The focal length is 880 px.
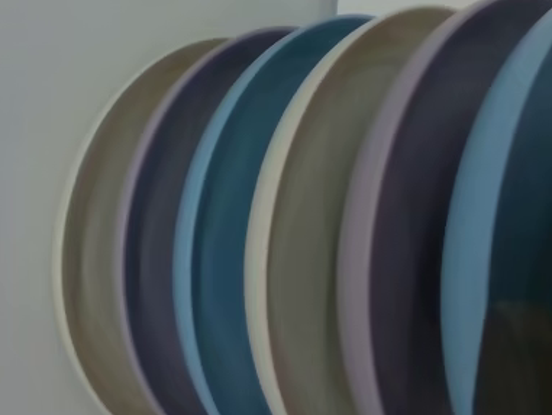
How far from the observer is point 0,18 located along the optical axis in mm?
387

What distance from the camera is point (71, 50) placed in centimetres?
41.3

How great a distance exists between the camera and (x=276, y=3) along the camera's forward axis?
515 mm

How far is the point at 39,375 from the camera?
404 mm

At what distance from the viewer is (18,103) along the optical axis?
15.49 inches

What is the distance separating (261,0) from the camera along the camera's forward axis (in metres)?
0.505

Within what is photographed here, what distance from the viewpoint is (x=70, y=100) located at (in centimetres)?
41.2

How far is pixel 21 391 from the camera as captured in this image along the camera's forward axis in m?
0.398

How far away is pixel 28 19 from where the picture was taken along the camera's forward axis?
1.300 feet
